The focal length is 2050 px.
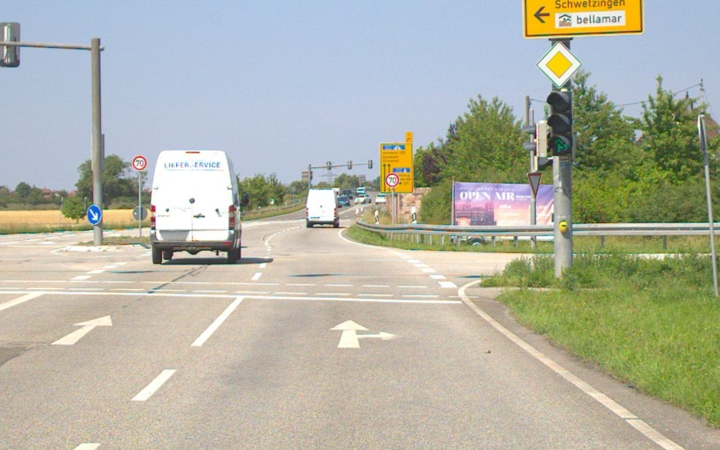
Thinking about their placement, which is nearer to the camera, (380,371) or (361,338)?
(380,371)

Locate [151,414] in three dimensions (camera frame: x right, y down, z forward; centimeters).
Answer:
(-152, 138, 1501)

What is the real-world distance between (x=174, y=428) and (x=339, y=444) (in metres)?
1.35

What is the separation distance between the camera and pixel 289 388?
17489 mm

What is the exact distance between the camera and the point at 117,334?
2368cm

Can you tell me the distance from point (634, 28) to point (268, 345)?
1505 cm

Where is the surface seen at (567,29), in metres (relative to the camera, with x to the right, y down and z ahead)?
(3.61, -3.39, 35.69)

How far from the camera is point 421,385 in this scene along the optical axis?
1776 centimetres

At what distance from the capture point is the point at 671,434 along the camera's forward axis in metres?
14.0

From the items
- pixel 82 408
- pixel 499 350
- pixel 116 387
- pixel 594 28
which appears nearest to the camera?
pixel 82 408

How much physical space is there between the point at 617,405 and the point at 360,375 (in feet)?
11.2

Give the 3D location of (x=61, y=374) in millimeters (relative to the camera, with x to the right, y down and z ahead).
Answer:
(-2680, 1338, 18452)

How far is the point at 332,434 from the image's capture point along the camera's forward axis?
1387 centimetres

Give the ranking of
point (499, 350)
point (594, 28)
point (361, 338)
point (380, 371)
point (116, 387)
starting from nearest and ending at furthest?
point (116, 387) → point (380, 371) → point (499, 350) → point (361, 338) → point (594, 28)

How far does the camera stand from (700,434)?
45.7 feet

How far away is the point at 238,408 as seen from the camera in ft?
51.1

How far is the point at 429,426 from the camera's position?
1435 cm

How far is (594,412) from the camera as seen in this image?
15.4 meters

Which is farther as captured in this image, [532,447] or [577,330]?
[577,330]

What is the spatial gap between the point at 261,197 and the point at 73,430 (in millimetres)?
36600

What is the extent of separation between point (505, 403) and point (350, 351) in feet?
18.2

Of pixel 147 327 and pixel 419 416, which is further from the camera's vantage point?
pixel 147 327

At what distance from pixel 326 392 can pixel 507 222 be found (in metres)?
48.7
